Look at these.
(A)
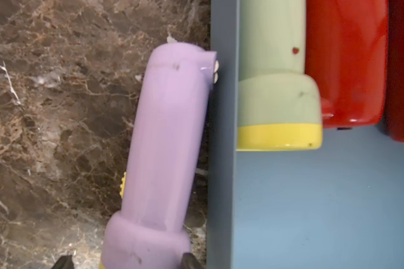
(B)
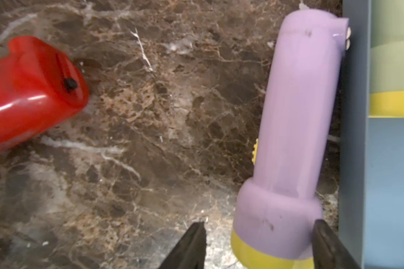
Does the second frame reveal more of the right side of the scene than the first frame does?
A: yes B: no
B
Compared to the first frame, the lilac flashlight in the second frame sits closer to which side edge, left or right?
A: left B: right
B
